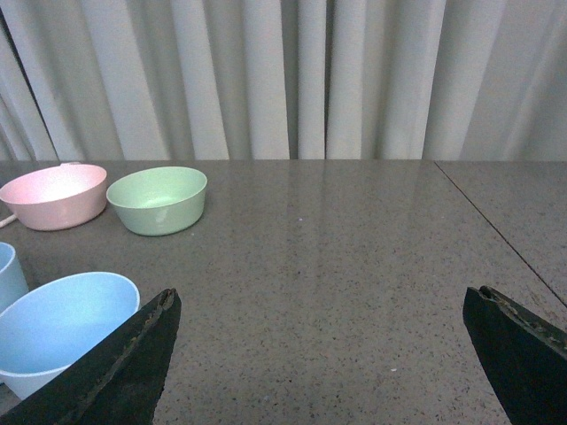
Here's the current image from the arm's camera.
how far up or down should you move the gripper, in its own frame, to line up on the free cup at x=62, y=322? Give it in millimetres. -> down: 109 mm
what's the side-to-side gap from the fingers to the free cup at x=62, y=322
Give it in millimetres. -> left: 156 mm
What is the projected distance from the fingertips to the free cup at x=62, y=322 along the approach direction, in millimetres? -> 90 mm
